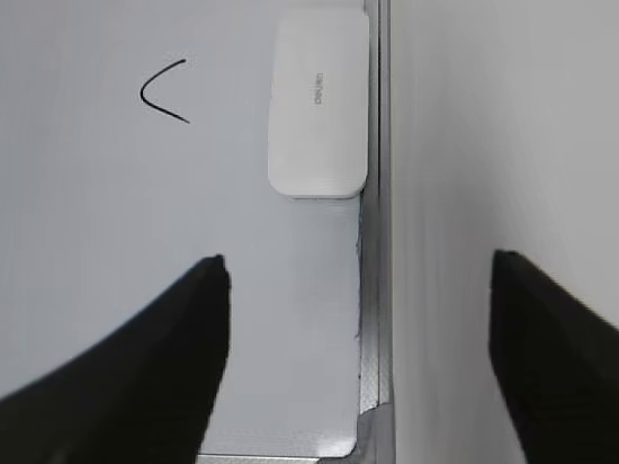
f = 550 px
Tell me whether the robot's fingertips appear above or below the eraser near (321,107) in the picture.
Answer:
In the picture, the robot's fingertips are below the eraser near (321,107).
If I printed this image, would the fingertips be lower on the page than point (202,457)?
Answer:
No.
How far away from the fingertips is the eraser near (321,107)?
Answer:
The eraser near (321,107) is 24.2 centimetres away.
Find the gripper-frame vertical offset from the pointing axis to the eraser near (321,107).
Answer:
It's 3.3 centimetres down in the gripper's frame.
